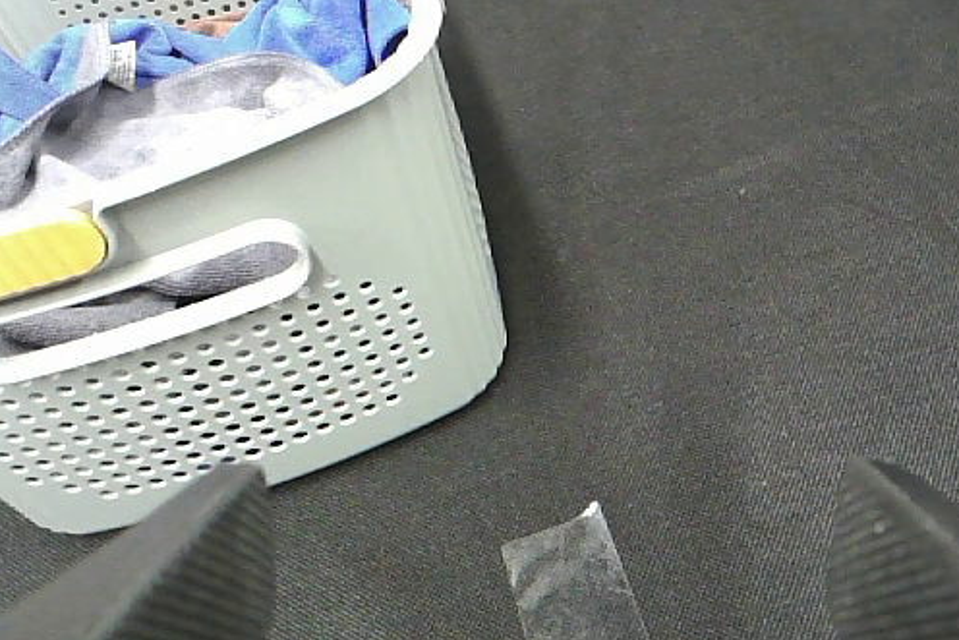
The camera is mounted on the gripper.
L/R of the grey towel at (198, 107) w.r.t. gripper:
left
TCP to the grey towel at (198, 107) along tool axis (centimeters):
40
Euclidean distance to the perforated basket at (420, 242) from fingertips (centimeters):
25
